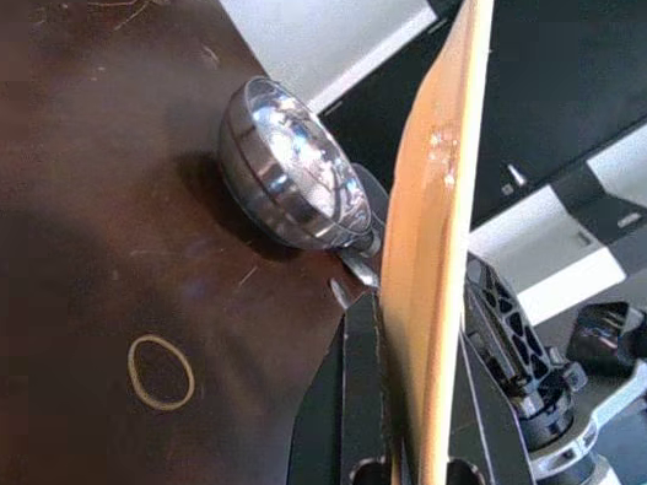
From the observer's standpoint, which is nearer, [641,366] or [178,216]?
[641,366]

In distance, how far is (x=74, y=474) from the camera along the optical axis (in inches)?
7.90

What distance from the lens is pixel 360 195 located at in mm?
498

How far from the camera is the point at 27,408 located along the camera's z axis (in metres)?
0.200

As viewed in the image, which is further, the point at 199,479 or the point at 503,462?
the point at 199,479

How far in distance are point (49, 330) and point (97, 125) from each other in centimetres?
15.8

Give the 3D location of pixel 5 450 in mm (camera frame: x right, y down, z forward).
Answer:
(-116, 76, 186)

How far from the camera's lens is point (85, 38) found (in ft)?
1.215

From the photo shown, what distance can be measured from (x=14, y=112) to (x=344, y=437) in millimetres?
289

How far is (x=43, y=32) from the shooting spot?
0.335 metres

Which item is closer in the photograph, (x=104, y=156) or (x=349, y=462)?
(x=349, y=462)

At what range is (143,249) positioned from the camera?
0.989 feet

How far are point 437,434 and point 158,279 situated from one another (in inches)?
10.20

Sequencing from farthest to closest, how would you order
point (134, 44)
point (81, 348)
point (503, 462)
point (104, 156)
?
point (134, 44)
point (104, 156)
point (81, 348)
point (503, 462)

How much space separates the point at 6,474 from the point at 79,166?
6.83 inches

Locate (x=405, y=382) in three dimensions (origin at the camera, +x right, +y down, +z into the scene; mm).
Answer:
(13, 22, 77)

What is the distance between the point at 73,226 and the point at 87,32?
191 mm

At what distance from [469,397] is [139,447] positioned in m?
0.200

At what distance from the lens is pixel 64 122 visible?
1.008ft

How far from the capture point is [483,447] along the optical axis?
0.219 feet

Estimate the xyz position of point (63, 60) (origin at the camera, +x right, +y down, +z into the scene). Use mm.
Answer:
(-173, -121, 336)

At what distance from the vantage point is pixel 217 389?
0.941 ft

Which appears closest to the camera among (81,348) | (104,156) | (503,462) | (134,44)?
(503,462)
